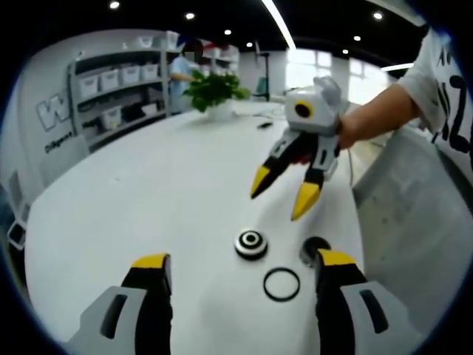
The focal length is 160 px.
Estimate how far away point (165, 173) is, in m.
0.374
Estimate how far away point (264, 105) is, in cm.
140.2
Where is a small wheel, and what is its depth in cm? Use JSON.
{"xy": [250, 243], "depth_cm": 18.6}
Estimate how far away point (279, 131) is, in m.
0.644
